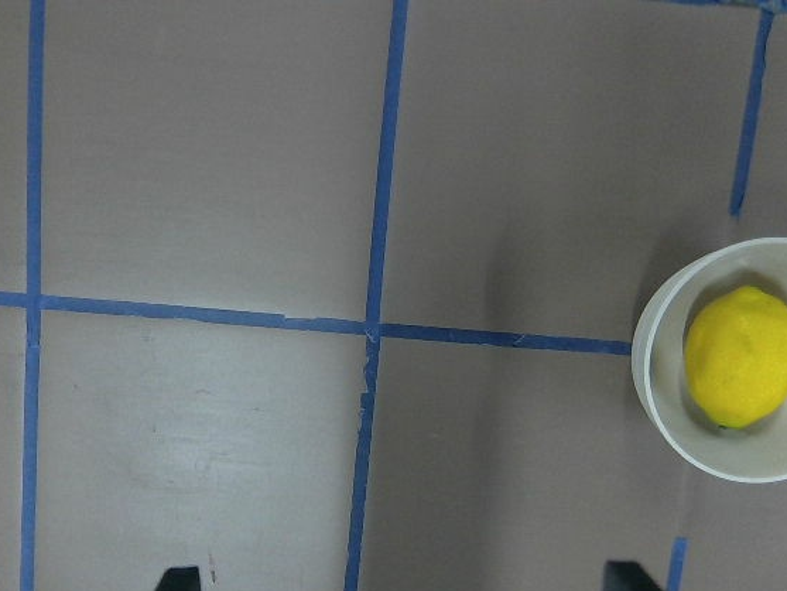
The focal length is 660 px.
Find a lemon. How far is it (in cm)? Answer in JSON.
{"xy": [741, 342], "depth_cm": 40.3}
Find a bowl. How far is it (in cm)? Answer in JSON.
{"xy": [756, 453], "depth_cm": 42.6}
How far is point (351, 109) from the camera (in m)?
0.439
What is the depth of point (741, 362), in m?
0.403
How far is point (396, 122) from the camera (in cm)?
44.1
